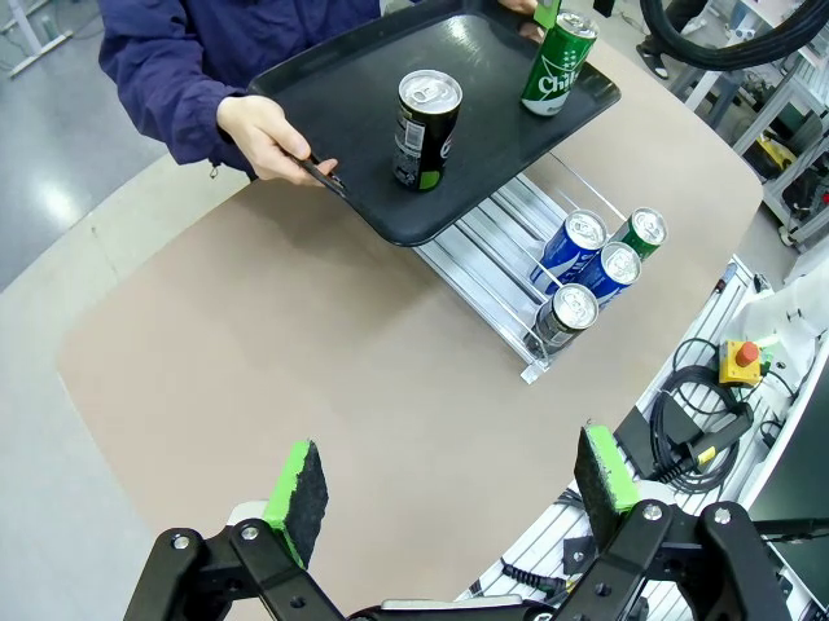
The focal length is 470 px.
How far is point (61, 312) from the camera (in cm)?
141.8
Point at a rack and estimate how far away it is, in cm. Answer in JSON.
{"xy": [487, 252], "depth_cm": 62.8}
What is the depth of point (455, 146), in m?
0.50
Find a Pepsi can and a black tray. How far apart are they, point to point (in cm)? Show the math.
Pepsi can: pixel (579, 238), depth ≈ 49.1 cm
Black tray: pixel (334, 89), depth ≈ 51.3 cm
Offset across the image ≈ 33.4 cm
Depth offset = 51.3 - 49.1 = 2.2 cm
Distance = √(offset across the image² + depth offset²) = √(33.4² + 2.2²) = 33.5 cm
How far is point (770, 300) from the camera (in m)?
0.73
